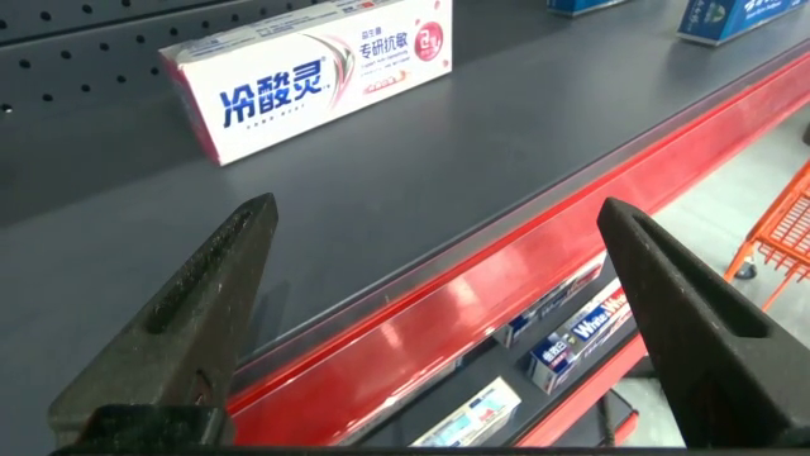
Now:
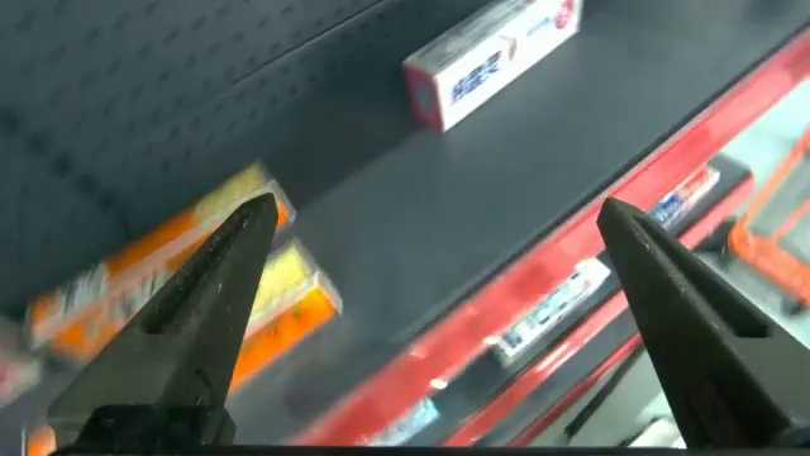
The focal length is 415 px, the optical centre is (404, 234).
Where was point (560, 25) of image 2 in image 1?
[423, 55]
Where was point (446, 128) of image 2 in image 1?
[224, 159]
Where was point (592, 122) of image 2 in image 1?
[436, 168]
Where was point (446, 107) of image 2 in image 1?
[215, 122]
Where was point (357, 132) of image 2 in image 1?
[107, 153]
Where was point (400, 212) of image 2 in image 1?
[78, 269]
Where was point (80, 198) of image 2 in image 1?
out of view
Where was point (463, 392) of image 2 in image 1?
out of view
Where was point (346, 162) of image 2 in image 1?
[57, 189]
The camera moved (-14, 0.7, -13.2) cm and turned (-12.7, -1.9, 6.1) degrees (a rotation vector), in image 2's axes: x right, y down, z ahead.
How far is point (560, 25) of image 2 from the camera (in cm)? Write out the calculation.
Same point in image 1: (423, 55)
Lens distortion: small
Without the rotation = (423, 55) rotated by (12.7, 1.9, -6.1) degrees = (413, -70)
Shift in x = 413 - 560 = -147 px
Pixels from centre = 413 - 404 = 9 px
Depth = (focal length * move right - pixels from centre * move ahead) / shift = (415 * (-14) - 9 * (-13.2)) / (-147) = (-5810 - (-118.8)) / (-147) = -5691.2 / (-147) = 38.7 cm
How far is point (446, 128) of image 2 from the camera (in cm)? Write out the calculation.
Same point in image 1: (224, 159)
Lens distortion: small
Without the rotation = (224, 159) rotated by (12.7, 1.9, -6.1) degrees = (217, 81)
Shift in x = 217 - 446 = -229 px
Pixels from centre = 217 - 404 = -187 px
Depth = (focal length * move right - pixels from centre * move ahead) / shift = (415 * (-14) - (-187) * (-13.2)) / (-229) = (-5810 - 2468.4) / (-229) = -8278.4 / (-229) = 36.2 cm
